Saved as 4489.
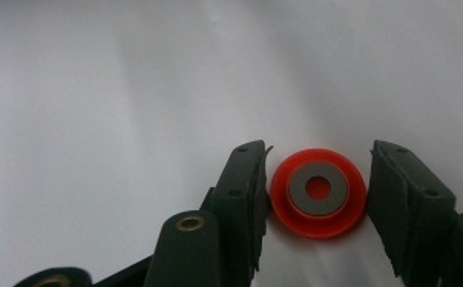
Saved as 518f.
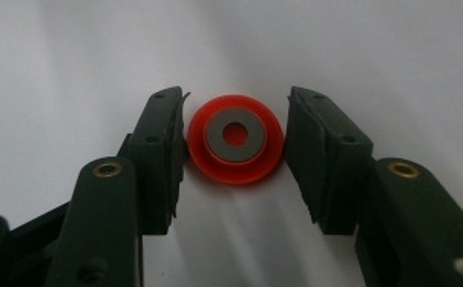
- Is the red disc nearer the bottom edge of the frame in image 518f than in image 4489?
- no
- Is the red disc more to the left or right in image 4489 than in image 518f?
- right
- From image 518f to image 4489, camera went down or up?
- up
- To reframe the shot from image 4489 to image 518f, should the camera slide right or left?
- right
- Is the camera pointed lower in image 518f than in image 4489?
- yes
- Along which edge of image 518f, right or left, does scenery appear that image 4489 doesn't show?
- right
